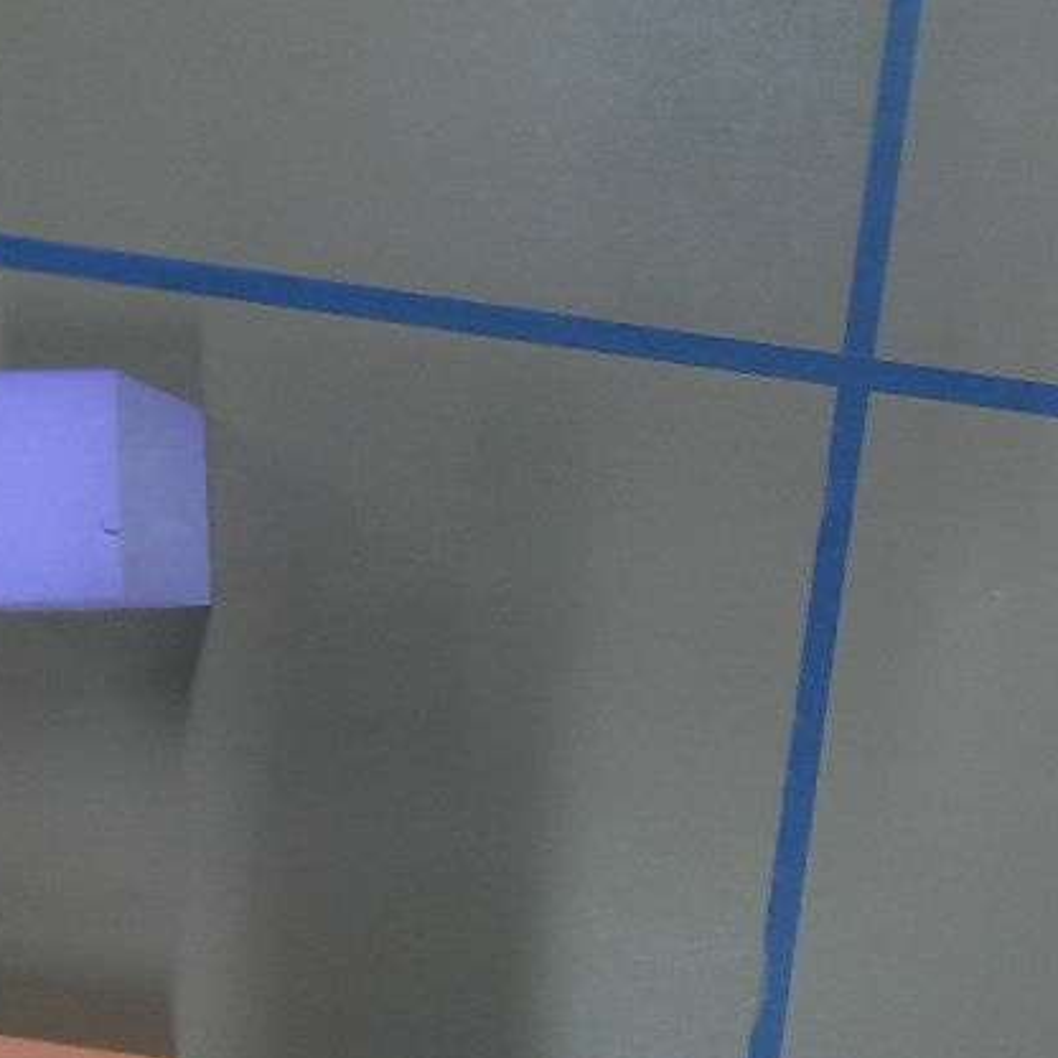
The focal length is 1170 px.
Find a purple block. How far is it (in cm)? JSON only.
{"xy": [47, 492], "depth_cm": 30.2}
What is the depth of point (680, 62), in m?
0.37
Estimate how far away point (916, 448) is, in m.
0.37
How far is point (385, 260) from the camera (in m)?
0.37
